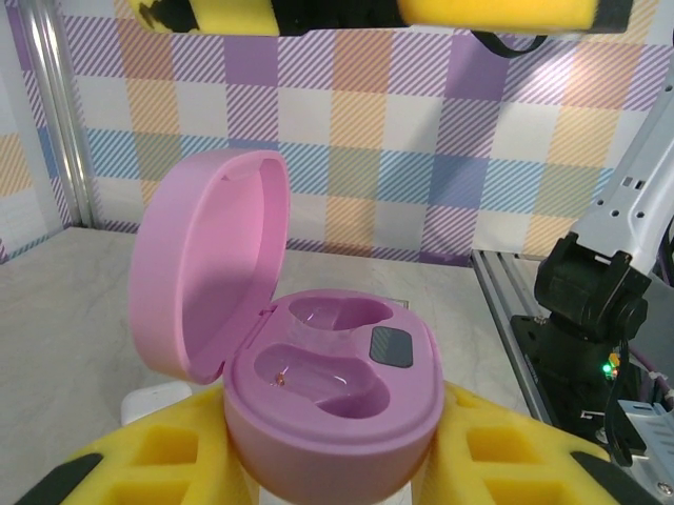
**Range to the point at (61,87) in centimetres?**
roughly 69cm

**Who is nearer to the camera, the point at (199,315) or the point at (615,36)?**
the point at (199,315)

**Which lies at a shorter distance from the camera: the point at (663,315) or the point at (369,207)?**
the point at (663,315)

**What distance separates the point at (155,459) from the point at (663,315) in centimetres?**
roughly 69cm

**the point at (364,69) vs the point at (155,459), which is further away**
the point at (364,69)

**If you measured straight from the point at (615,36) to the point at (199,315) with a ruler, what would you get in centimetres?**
roughly 73cm

